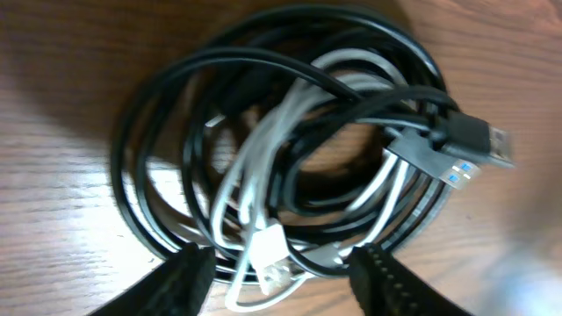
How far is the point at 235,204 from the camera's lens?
0.394ft

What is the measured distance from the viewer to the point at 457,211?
209 mm

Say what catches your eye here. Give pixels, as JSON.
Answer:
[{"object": "white cord", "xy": [255, 145]}]

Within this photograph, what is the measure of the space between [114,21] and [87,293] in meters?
0.112

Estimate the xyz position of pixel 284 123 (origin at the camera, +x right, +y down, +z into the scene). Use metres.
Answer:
(0.001, -0.011, 0.091)

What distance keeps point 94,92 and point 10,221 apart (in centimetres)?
5.5

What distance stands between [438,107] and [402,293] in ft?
0.211

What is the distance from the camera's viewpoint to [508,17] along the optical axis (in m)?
0.140

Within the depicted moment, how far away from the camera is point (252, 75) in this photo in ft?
0.315

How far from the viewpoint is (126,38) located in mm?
86

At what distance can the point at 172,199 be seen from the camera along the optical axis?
0.116 meters

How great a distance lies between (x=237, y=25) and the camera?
0.091 metres

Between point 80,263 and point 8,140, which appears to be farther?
point 80,263

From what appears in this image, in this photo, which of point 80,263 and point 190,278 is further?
point 80,263

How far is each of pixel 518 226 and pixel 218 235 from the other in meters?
0.289

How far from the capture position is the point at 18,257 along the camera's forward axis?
10.4 centimetres

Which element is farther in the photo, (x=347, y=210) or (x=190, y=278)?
(x=347, y=210)

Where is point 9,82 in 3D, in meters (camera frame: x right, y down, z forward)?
(-0.077, -0.022, 0.080)
